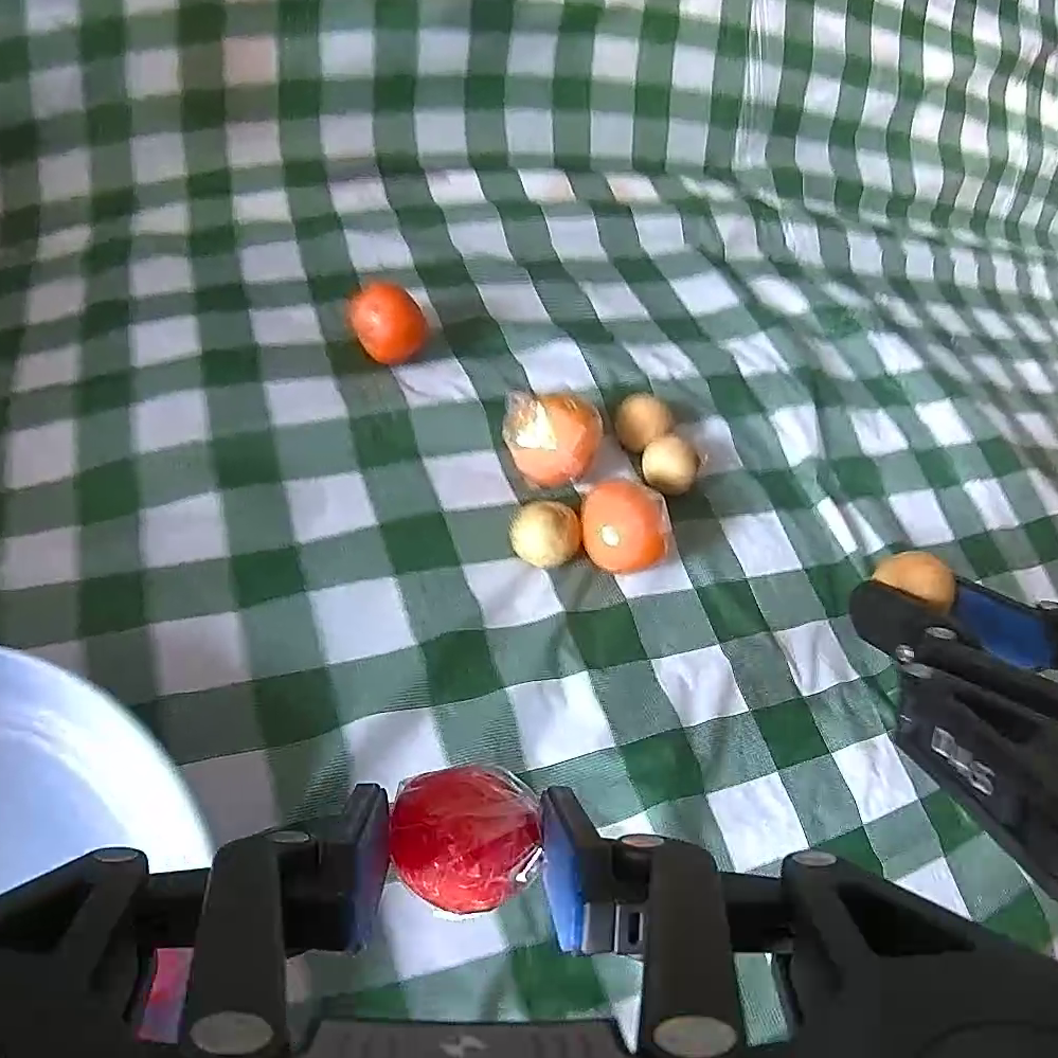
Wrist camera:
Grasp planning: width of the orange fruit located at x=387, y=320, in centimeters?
3.1 cm.

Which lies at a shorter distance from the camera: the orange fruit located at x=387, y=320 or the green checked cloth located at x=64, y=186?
The orange fruit.

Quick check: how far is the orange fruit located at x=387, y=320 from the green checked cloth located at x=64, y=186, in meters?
0.255 m.

